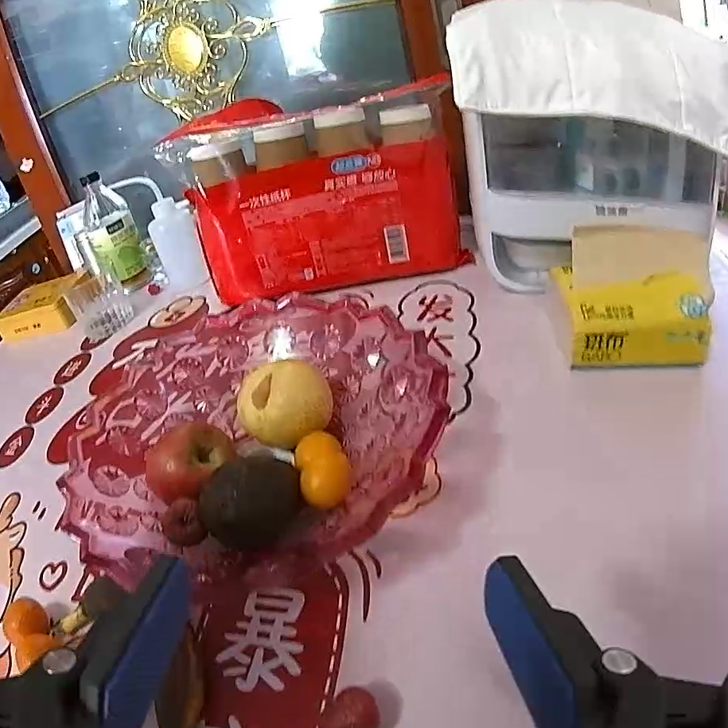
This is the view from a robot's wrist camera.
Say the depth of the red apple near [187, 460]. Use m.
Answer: 0.308 m
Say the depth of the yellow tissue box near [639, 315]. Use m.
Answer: 0.326 m
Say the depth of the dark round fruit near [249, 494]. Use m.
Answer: 0.272 m
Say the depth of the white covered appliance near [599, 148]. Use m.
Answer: 0.333 m
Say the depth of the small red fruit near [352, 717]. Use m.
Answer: 0.204 m
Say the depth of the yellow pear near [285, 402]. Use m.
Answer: 0.329 m
